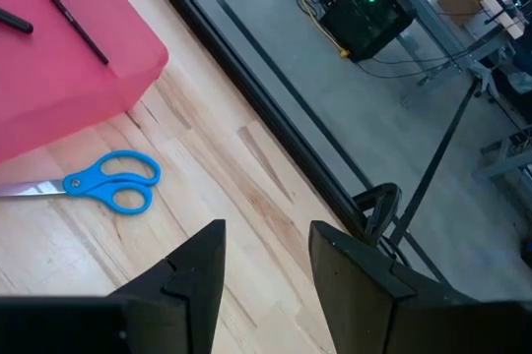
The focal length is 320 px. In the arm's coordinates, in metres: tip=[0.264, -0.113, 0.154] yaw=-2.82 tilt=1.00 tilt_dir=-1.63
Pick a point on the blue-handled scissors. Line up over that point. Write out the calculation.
Blue-handled scissors: at (81, 187)
Where the gripper would land: (140, 305)
Gap right in the image ~ -0.061 m
Gap up in the image ~ 0.080 m
Image right, in the arm's axes = (cos(yaw), sin(yaw)) = (cos(-2.82), sin(-2.82)) = (-0.949, -0.316)
Image up, in the arm's axes = (-sin(yaw), cos(yaw)) = (0.316, -0.949)
Move = gap right * image right + gap up * image up = -0.061 * (-0.949, -0.316) + 0.080 * (0.316, -0.949) = (0.083, -0.057) m
New position = tip + move = (0.264, -0.113) + (0.083, -0.057) = (0.347, -0.170) m
Length of the move = sqrt(0.083**2 + (-0.057)**2) = 0.101 m
Lined up before moving (within 0.02 m)? 0.101 >= 0.02, so no
